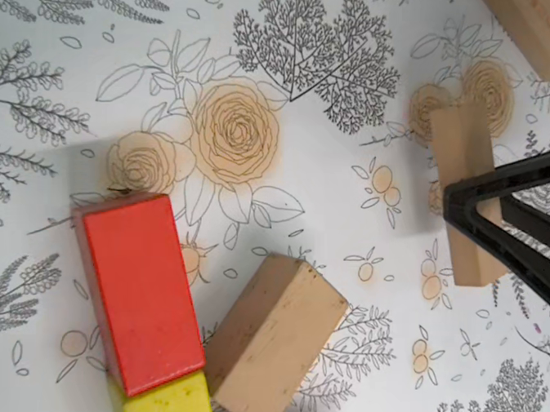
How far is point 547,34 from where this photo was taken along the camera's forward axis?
291 millimetres

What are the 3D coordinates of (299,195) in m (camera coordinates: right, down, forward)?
(0.011, -0.004, 0.244)

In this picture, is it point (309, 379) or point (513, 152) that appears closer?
point (309, 379)

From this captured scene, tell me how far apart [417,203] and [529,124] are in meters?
0.090

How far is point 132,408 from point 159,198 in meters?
0.067

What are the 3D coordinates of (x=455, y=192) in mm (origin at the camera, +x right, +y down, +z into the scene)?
(79, -5, 239)

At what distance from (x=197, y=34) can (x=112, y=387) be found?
0.130m

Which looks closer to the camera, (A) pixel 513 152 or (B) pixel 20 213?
(B) pixel 20 213

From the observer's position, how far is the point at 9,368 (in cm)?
19.3

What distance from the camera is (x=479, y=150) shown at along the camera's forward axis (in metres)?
0.266

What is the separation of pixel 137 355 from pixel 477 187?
0.151 m

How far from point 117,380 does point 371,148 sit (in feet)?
0.484

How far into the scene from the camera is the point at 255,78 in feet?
0.760

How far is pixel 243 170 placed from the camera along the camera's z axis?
23.1cm

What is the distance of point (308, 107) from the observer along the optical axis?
9.61 inches

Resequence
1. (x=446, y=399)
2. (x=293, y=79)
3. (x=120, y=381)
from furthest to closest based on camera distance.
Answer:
(x=446, y=399)
(x=293, y=79)
(x=120, y=381)

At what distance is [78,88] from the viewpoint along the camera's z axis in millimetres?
200

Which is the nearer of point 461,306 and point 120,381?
point 120,381

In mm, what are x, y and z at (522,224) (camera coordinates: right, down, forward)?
(104, 8, 231)

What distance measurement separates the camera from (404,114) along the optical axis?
26.9 cm

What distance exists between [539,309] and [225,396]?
21.1cm

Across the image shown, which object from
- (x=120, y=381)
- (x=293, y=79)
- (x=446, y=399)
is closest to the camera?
(x=120, y=381)

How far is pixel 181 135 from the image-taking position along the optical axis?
0.716 feet
